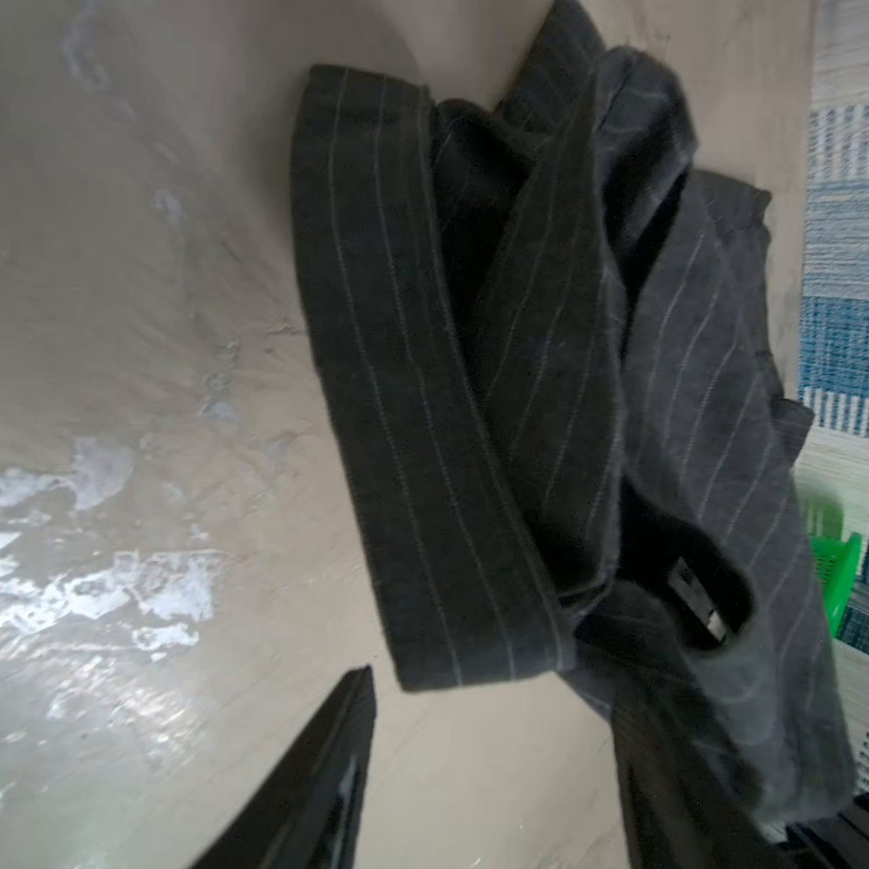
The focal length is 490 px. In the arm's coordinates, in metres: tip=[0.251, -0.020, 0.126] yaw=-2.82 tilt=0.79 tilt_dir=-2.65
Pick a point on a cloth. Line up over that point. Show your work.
Cloth: at (571, 429)
Spot straight below the gripper: (255, 492)
Gap right in the image ≈ 0.033 m
Gap up in the image ≈ 0.042 m
Image right, in the arm's axes = (cos(yaw), sin(yaw)) = (cos(-2.82), sin(-2.82)) = (-0.949, -0.316)
Image up, in the arm's axes = (-sin(yaw), cos(yaw)) = (0.316, -0.949)
Move = gap right * image right + gap up * image up = 0.033 * (-0.949, -0.316) + 0.042 * (0.316, -0.949) = (-0.018, -0.050) m
New position = tip + move = (0.251, -0.020) + (-0.018, -0.050) = (0.233, -0.070) m
Distance to move = sqrt((-0.018)^2 + (-0.050)^2) = 0.053 m
Lined up before moving (within 0.02 m)? 0.053 >= 0.02, so no
